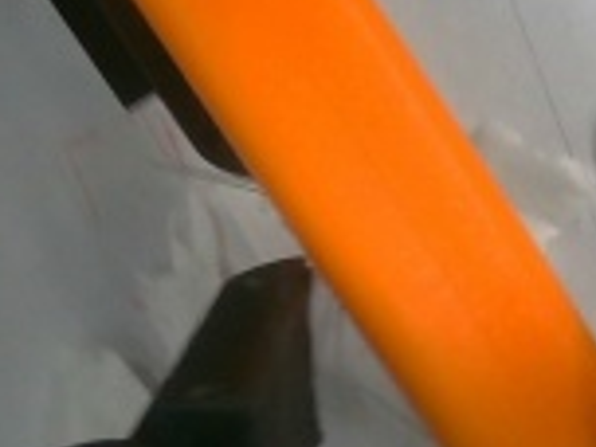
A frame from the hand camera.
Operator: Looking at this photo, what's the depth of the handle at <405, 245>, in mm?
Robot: It's roughly 94 millimetres from the lens.
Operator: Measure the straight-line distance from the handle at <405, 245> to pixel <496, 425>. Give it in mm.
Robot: Around 23 millimetres, point to point.
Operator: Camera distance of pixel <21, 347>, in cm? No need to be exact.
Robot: Its depth is about 19 centimetres.
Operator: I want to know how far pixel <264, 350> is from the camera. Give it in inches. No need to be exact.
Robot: It's roughly 3 inches from the lens.
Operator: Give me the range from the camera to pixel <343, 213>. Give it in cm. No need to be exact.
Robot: 9 centimetres, roughly.
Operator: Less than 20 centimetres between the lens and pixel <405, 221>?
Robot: yes
